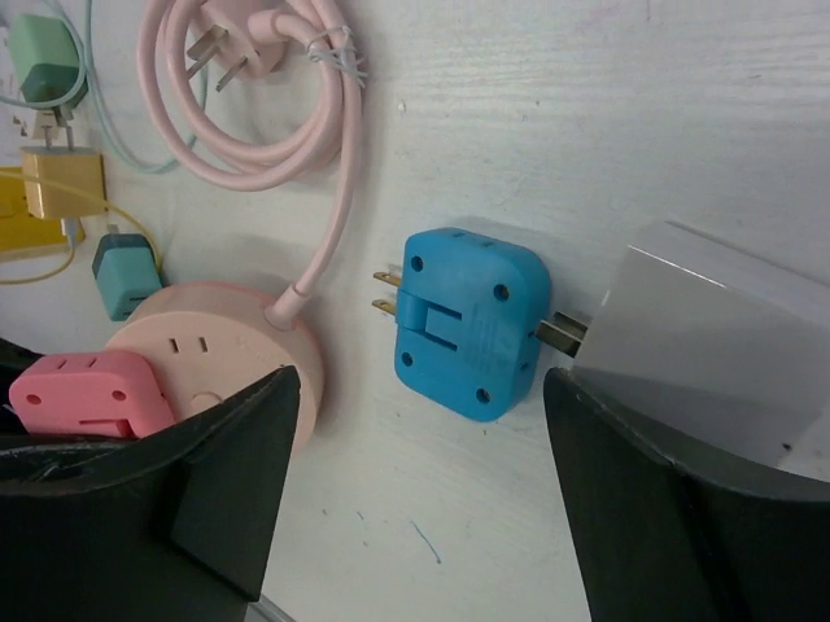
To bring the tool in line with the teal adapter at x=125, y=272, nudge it left.
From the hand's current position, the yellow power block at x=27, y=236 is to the left.
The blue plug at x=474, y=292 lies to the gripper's right.
